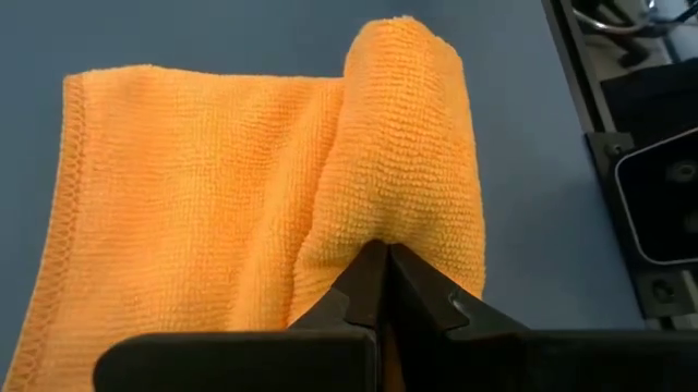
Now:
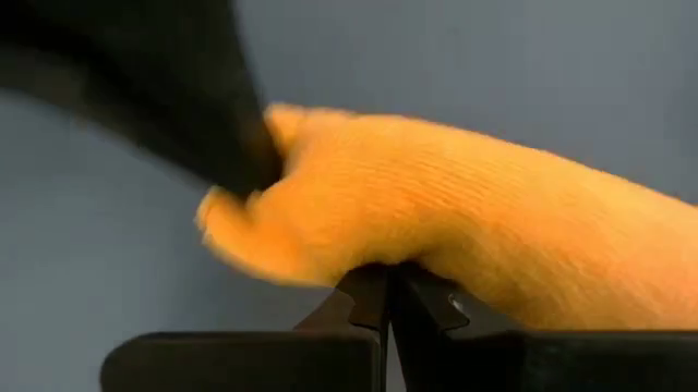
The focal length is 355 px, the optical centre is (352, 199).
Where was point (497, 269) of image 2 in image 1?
moved
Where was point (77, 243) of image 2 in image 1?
out of view
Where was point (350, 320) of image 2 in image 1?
on the gripper
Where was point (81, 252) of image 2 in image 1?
out of view
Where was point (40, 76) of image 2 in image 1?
out of view
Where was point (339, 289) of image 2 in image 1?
on the gripper
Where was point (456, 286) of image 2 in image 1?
on the gripper
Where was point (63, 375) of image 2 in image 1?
out of view
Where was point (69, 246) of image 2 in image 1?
out of view
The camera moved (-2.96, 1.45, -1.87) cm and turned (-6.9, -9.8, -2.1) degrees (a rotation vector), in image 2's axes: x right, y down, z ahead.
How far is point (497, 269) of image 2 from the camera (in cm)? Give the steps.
Same point in image 1: it moved, so can't triangulate
Depth by eye ≈ 8.7 cm
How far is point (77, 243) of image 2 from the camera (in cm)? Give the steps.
Same point in image 1: out of view, so can't triangulate
Depth by eye ≈ 11.2 cm
